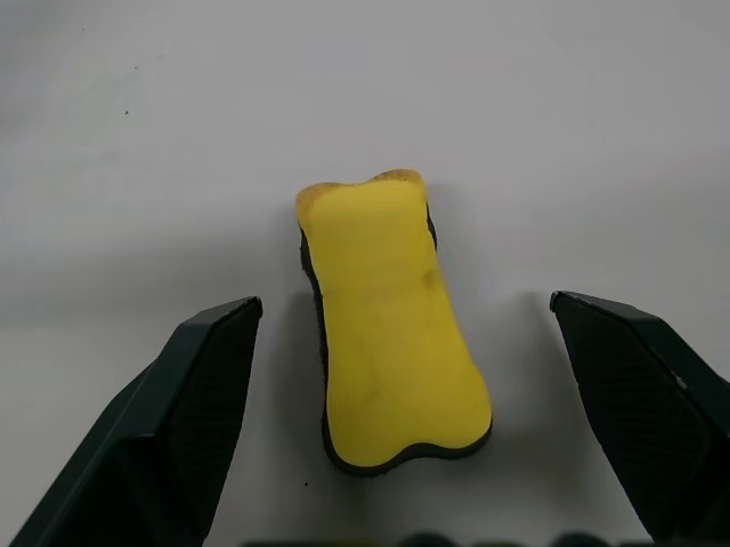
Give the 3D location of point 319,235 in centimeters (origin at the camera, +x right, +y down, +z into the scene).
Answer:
(-0.9, -0.9, 10.6)

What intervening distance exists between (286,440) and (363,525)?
24 mm

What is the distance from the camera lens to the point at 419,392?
0.091 metres

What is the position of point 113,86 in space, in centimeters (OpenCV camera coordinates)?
(-9.2, -7.1, 16.8)

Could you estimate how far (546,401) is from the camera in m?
0.101

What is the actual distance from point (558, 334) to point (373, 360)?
0.155 feet

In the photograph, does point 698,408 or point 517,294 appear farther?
point 517,294

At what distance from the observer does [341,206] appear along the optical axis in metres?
0.107

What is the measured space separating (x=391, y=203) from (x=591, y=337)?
0.051 meters

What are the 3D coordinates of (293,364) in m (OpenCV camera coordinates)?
(-0.016, 0.022, 0.111)

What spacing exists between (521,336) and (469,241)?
0.029m

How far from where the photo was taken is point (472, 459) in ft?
0.320

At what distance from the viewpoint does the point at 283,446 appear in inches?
3.95

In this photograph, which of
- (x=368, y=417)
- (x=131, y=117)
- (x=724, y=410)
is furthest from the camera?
(x=131, y=117)

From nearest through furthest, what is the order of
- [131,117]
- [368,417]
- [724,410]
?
[724,410] → [368,417] → [131,117]

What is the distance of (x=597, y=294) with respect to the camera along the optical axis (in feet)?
0.367

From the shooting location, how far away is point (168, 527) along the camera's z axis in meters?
0.065

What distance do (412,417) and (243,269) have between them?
0.063 metres

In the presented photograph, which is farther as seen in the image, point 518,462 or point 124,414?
point 518,462

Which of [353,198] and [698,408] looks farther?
[353,198]

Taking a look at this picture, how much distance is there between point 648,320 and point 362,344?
53 millimetres

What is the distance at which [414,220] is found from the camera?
107mm

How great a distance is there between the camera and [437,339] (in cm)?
9.7
